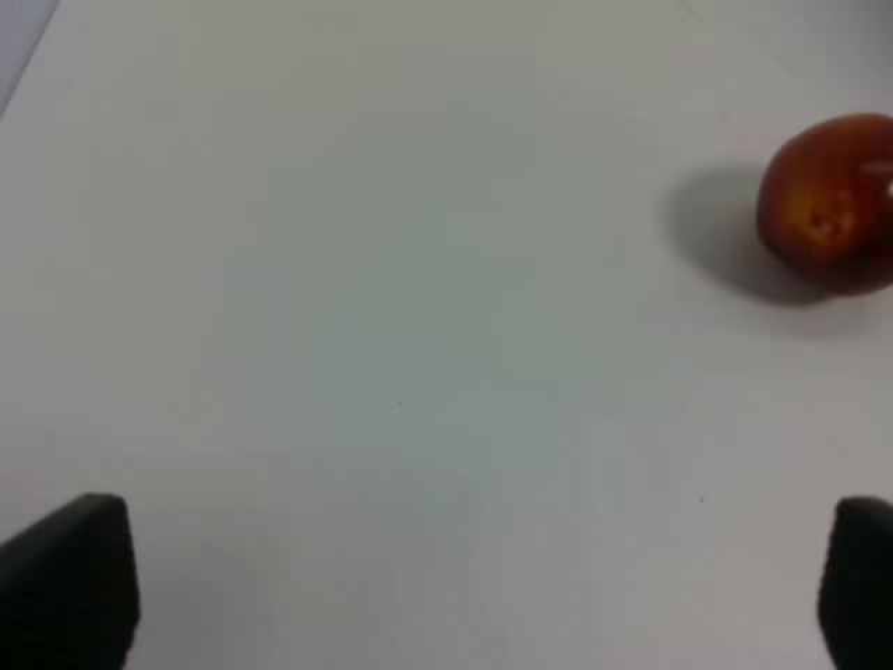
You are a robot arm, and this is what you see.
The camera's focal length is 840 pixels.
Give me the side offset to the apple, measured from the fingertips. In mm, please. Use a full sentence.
Laterally, the apple lies away from the gripper tips by 151 mm to the right.

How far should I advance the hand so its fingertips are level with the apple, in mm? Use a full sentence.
In the gripper's forward direction, the gap from the tips to the apple measures 244 mm.

